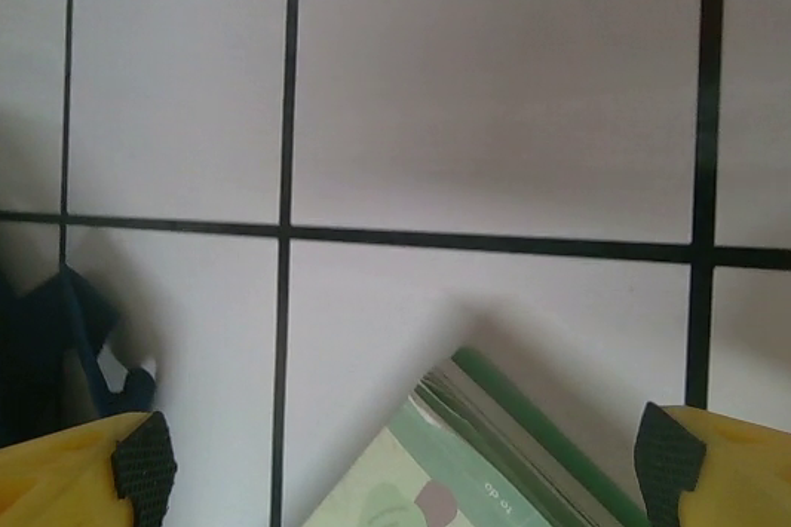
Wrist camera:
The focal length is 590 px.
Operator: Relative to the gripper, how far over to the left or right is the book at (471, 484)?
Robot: 14 millimetres to the right, more or less.
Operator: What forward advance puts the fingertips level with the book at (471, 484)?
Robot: The book at (471, 484) is 11 millimetres ahead.
